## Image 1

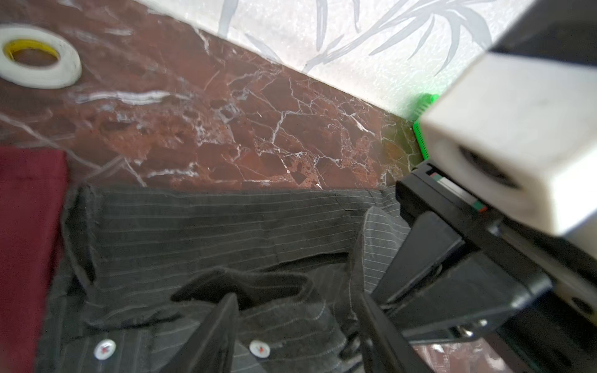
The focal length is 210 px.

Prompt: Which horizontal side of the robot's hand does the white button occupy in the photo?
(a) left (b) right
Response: a

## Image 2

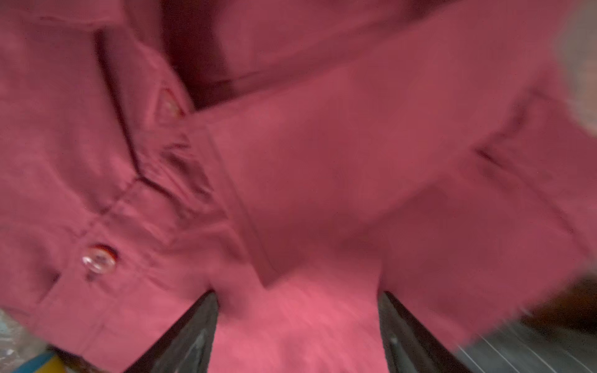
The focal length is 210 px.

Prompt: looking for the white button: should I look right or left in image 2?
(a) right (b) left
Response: b

